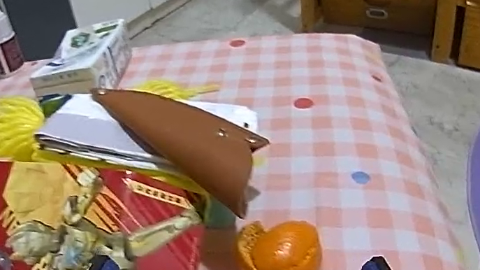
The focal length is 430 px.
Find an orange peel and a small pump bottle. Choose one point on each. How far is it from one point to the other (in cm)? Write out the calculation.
Orange peel: pixel (281, 262), depth ≈ 19.1 cm
Small pump bottle: pixel (0, 38), depth ≈ 41.5 cm
Gap across the image ≈ 33.7 cm
Depth gap = 41.5 − 19.1 = 22.4 cm
Straight-line distance = √(gap across the image² + depth gap²) = √(33.7² + 22.4²) = 40.5 cm
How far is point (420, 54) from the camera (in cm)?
123.5
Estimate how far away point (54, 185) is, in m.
0.210
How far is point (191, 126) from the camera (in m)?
0.233
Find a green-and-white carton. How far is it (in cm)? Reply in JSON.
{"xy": [84, 59], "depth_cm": 34.7}
